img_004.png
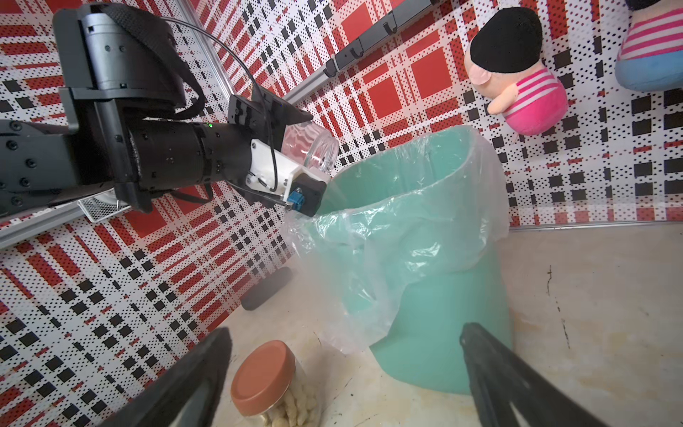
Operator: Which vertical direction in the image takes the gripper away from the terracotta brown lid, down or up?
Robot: up
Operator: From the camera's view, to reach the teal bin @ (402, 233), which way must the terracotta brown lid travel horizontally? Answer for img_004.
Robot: right
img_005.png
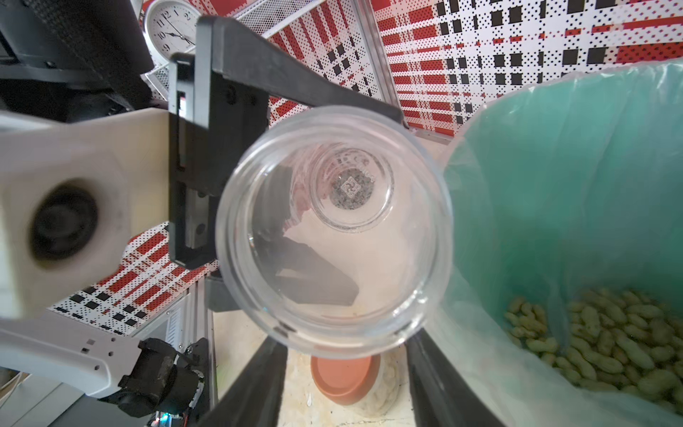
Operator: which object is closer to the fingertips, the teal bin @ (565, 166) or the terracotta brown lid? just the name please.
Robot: the terracotta brown lid
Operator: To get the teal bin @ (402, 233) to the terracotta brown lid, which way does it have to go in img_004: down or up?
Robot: down
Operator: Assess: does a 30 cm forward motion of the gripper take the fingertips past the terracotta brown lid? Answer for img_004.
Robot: yes
